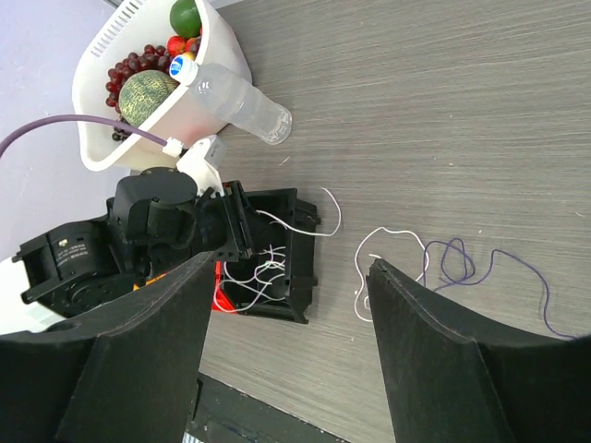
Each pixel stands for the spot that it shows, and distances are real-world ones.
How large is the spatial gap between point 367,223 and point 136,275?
0.972ft

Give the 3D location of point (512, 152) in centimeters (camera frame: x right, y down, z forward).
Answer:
(25.0, -7.9, 41.5)

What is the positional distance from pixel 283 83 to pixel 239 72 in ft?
0.250

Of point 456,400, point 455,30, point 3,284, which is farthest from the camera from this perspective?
point 455,30

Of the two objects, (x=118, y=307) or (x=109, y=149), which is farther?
(x=109, y=149)

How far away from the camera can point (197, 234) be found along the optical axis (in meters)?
0.397

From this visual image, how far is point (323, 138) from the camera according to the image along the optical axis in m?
0.554

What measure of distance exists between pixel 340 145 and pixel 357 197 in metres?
0.086

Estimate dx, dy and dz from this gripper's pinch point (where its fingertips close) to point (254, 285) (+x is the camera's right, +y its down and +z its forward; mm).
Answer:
(-63, 82, 412)

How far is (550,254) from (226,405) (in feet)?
1.633

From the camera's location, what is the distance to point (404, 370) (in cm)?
10.1

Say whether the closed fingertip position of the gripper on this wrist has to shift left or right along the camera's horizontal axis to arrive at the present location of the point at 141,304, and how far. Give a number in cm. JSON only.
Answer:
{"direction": "left", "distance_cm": 3.7}

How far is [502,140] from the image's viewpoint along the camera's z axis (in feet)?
1.384

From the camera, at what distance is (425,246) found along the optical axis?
17.71 inches

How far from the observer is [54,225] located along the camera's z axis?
763mm

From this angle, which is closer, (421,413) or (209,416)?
(421,413)

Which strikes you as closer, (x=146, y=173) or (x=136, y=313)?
(x=136, y=313)

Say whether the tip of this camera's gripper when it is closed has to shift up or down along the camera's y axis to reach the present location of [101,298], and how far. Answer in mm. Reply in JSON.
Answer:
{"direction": "down", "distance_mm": 54}

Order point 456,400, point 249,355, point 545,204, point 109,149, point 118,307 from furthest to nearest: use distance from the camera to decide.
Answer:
point 109,149 → point 249,355 → point 545,204 → point 118,307 → point 456,400

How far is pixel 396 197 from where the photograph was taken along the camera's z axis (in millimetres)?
479

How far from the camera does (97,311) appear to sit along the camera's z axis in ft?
0.288

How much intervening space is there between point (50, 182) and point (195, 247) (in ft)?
1.787

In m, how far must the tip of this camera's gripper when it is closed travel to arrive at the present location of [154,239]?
0.235

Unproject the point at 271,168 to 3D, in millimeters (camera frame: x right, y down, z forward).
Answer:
(-41, -87, 600)

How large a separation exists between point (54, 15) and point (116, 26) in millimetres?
162

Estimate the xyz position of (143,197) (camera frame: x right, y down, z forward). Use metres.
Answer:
(-0.133, -0.020, 0.313)

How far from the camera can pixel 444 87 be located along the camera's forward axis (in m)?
0.468
